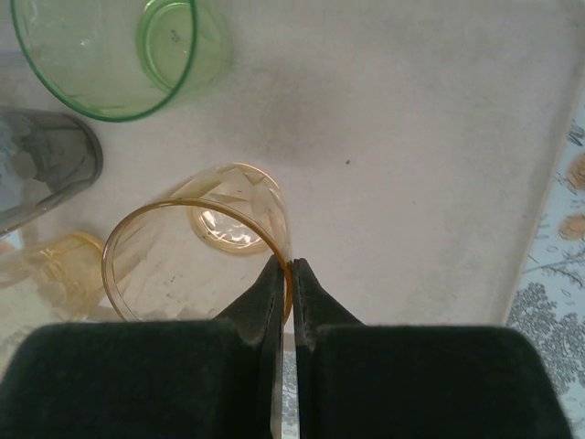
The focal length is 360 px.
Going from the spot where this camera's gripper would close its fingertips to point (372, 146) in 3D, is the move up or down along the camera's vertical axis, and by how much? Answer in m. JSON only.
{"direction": "up", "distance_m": 0.067}

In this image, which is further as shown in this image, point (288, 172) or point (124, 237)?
point (288, 172)

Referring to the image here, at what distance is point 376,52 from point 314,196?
0.332 ft

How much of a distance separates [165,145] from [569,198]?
28.2cm

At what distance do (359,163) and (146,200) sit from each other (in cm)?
16.2

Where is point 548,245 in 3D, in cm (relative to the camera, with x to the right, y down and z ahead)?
(18.2, 2.0, 25.4)

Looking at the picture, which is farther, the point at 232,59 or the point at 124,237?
the point at 232,59

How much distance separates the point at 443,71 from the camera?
0.732 feet

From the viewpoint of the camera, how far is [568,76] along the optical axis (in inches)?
8.52

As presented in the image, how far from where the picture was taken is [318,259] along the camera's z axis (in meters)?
0.273

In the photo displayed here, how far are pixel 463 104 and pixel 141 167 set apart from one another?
0.747ft

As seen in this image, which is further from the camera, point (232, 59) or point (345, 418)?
point (232, 59)

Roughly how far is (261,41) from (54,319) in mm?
219

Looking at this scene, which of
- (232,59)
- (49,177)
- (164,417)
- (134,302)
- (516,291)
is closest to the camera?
(164,417)

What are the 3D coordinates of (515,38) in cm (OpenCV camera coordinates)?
(13.3, -10.7, 21.3)

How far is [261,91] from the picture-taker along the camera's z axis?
23.9 cm

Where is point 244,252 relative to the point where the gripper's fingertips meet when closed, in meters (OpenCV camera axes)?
(-0.028, 0.001, 0.062)

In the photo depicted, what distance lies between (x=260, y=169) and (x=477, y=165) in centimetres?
14.7

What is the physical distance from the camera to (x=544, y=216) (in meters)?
0.248

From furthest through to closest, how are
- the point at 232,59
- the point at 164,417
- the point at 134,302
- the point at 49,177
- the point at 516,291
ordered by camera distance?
the point at 516,291 > the point at 232,59 > the point at 49,177 > the point at 134,302 > the point at 164,417

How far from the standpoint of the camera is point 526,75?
0.219 m

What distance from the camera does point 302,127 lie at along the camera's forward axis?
0.799ft

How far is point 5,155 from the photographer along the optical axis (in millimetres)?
179

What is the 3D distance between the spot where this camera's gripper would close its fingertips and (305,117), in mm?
127

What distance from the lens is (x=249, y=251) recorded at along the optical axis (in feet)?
0.695

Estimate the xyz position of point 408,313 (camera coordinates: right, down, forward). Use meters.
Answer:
(0.089, 0.074, 0.279)

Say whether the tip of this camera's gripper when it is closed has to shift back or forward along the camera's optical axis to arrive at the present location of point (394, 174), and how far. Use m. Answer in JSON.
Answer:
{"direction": "forward", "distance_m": 0.097}
